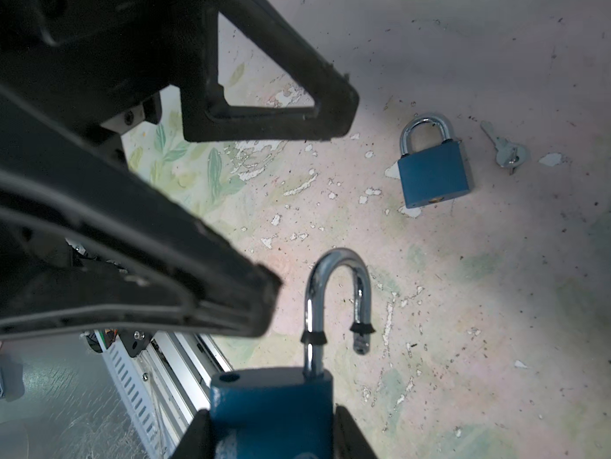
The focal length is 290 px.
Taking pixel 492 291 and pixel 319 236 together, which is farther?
pixel 319 236

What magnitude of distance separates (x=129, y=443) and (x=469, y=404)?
0.39 metres

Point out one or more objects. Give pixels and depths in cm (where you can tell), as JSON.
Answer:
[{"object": "blue padlock", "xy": [273, 433]}, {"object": "table", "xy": [522, 365], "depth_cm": 22.0}]

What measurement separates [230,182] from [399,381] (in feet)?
0.86

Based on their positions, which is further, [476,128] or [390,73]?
[390,73]

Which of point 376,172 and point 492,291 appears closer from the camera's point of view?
point 492,291

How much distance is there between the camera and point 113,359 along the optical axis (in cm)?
37.5

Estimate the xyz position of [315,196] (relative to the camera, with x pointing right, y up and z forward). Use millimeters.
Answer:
(8, 30, 307)

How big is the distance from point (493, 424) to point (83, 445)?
505mm

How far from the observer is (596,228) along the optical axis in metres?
0.22

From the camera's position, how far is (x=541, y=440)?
0.684 ft

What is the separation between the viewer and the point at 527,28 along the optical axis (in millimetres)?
267

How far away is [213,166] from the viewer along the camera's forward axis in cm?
37.1

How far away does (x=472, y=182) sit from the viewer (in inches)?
10.13

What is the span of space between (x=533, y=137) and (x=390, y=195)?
0.10 metres

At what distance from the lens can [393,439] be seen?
238 mm

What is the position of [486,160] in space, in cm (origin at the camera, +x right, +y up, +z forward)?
(13.9, 4.9, 25.7)

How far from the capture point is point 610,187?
22.6 cm
